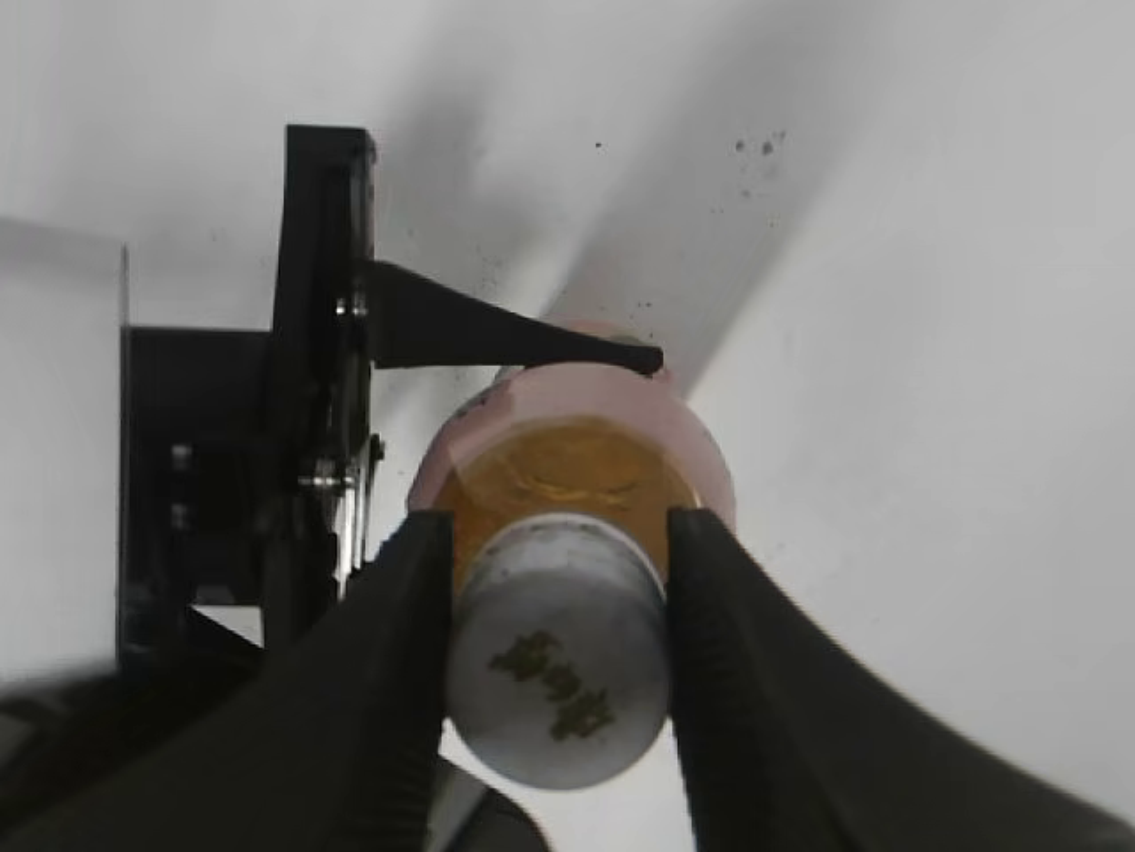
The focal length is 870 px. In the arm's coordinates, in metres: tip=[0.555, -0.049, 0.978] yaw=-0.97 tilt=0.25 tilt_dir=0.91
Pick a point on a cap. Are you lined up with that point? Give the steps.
Cap: at (555, 654)
Where the gripper would land: (563, 575)
Gap right in the image ≈ -0.001 m
Gap up in the image ≈ -0.004 m
Image right, in the arm's axes = (cos(yaw), sin(yaw)) = (cos(-0.97), sin(-0.97)) = (0.565, -0.825)
Image up, in the arm's axes = (-sin(yaw), cos(yaw)) = (0.825, 0.565)
Move = gap right × image right + gap up × image up = -0.001 × (0.565, -0.825) + (-0.004) × (0.825, 0.565) = (-0.004, -0.001) m
Target = tip + move = (0.555, -0.049) + (-0.004, -0.001) = (0.551, -0.050) m
Length of the move = √((-0.004)² + (-0.001)²) = 0.004 m
Lined up (within 0.02 m)? 0.004 < 0.02, so yes
